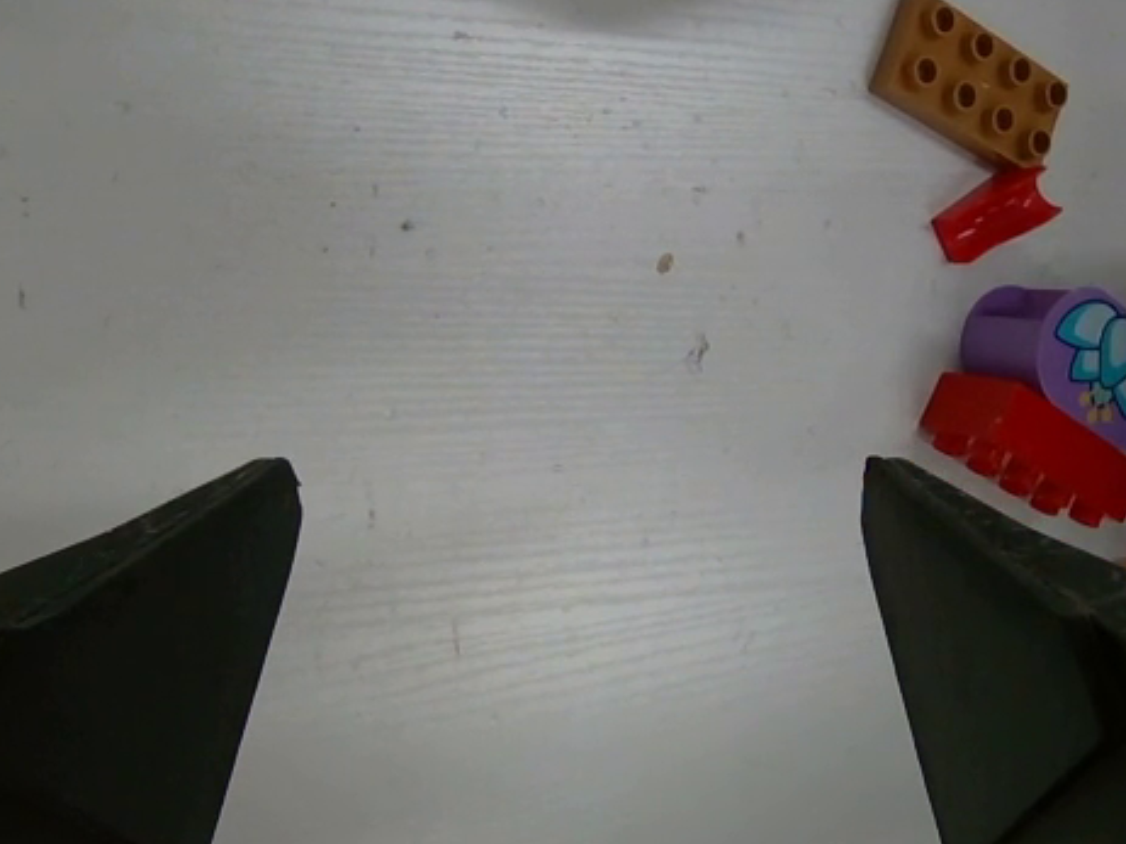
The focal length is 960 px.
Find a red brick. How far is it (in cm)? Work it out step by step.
Pixel: (1025, 451)
Edge pixels: (1008, 489), (1055, 410)
Span in pixels = sqrt((1055 - 1008)**2 + (489 - 410)**2) = 92 px
Physical span ~ 2.8 cm
Depth = focal length * physical span / span in pixels = 960 * 2.8 / 92 = 29.2 cm
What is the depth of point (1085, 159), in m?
0.315
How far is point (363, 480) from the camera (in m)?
0.235
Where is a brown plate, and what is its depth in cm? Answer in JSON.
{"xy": [969, 76], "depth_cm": 28.3}
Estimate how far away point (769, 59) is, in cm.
26.6
